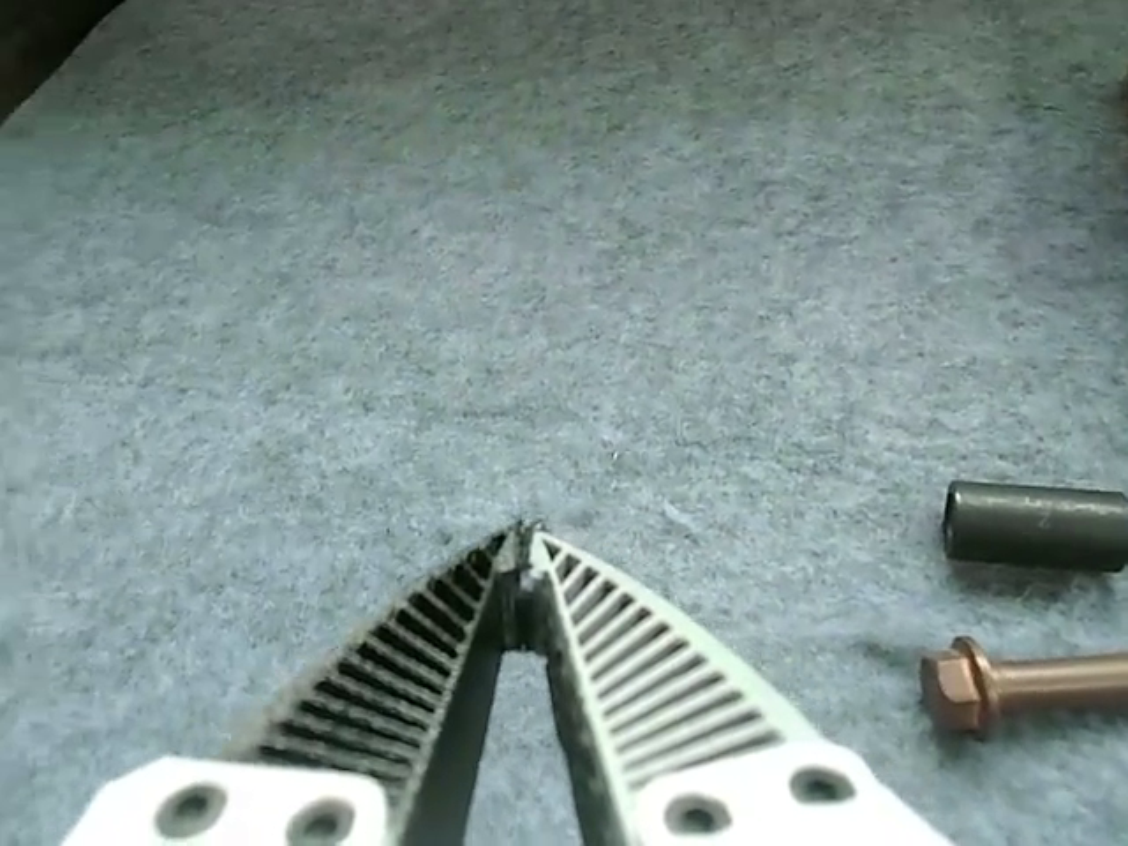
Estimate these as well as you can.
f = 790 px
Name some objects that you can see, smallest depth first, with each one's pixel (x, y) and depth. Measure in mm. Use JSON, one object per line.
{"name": "copper hex bolt", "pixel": [964, 691], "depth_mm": 157}
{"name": "black metal tube", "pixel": [1023, 526], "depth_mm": 173}

